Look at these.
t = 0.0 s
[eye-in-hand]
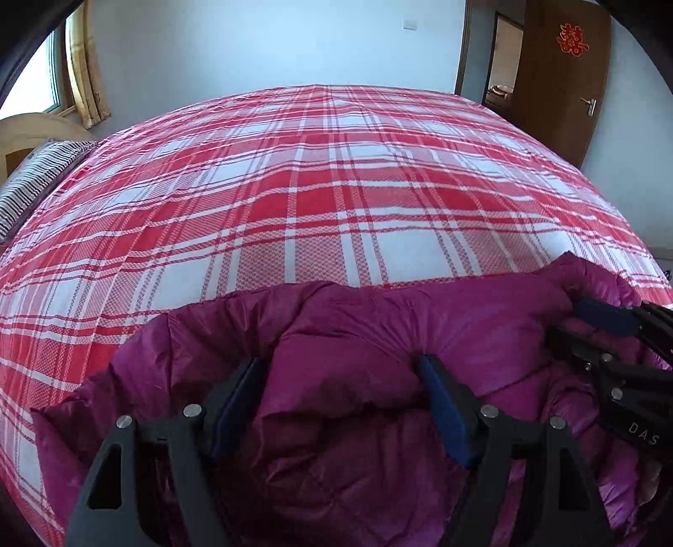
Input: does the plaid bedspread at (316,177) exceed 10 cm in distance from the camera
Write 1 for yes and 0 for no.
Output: 1
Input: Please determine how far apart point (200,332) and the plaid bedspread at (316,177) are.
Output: 16.9 cm
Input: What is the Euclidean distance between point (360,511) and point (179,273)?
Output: 17.9 cm
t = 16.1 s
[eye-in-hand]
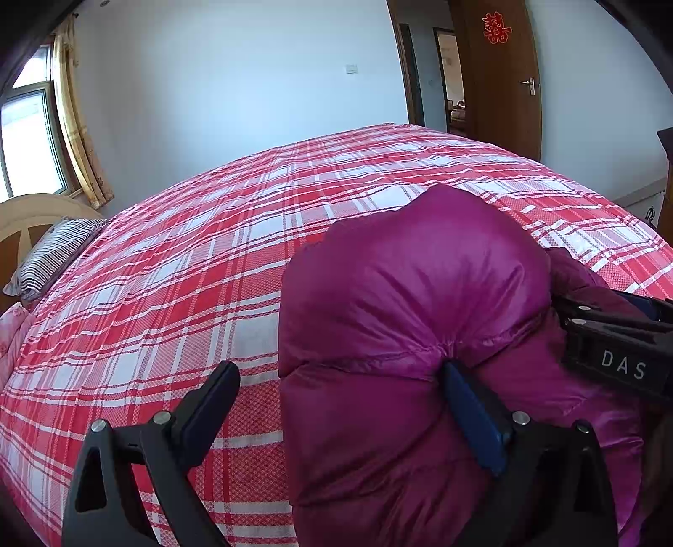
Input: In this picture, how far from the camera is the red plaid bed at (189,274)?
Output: 28.3 cm
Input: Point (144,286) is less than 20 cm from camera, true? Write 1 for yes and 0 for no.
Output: 0
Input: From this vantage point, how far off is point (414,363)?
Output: 10.1 cm
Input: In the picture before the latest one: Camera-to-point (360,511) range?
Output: 7.1 cm
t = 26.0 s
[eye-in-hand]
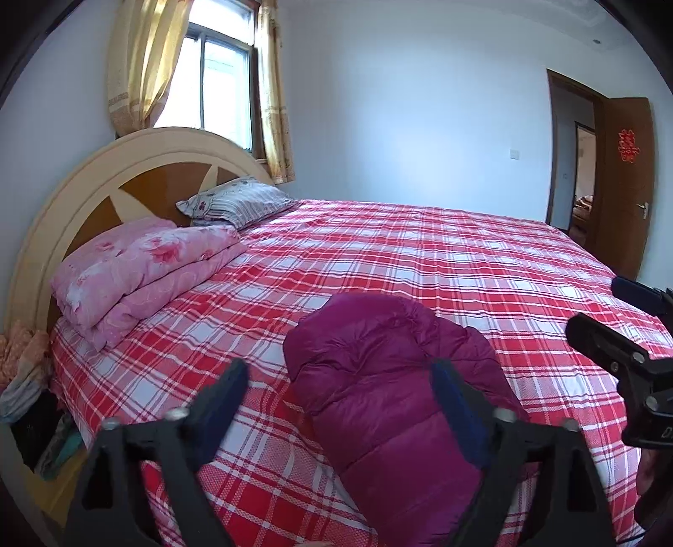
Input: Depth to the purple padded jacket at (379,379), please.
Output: 26.1 cm
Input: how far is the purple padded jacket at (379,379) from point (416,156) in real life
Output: 226.7 cm
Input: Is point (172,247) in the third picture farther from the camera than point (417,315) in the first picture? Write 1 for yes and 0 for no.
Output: 1
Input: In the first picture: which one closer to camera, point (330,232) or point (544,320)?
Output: point (544,320)
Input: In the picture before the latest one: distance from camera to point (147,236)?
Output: 46.7 cm
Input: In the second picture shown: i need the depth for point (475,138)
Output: 208.1 cm
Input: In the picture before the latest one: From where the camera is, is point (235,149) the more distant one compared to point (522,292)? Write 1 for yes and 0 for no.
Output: 1
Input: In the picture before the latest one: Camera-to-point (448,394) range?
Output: 9.4 cm
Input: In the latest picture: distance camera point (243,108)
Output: 147.4 cm
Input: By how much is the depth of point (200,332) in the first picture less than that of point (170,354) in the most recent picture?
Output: 25.1 cm
